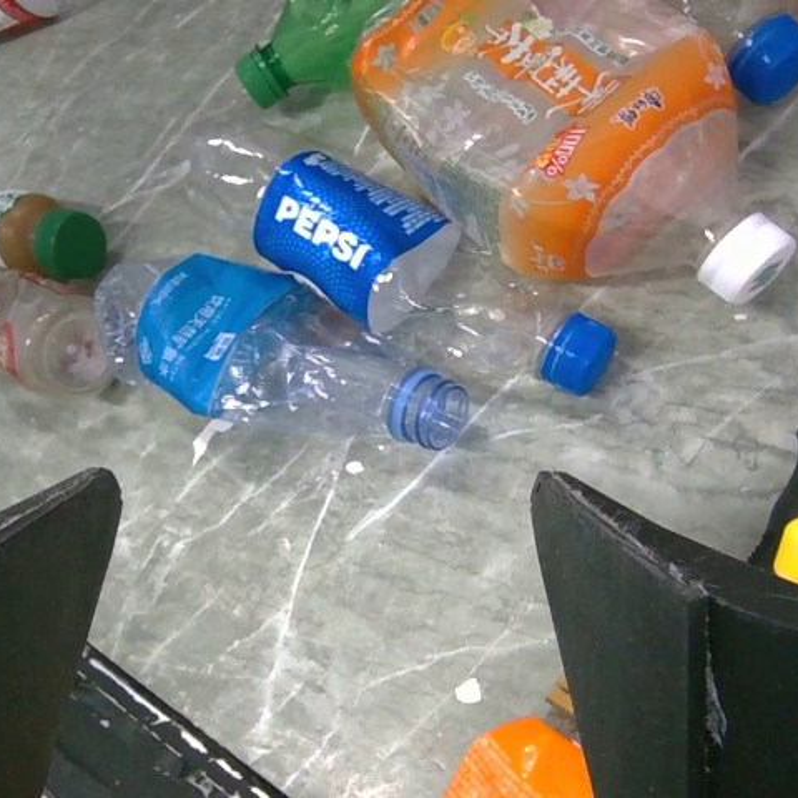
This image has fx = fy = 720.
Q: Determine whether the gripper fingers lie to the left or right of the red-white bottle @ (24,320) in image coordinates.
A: right
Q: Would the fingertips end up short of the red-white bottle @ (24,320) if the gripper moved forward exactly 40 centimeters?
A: no
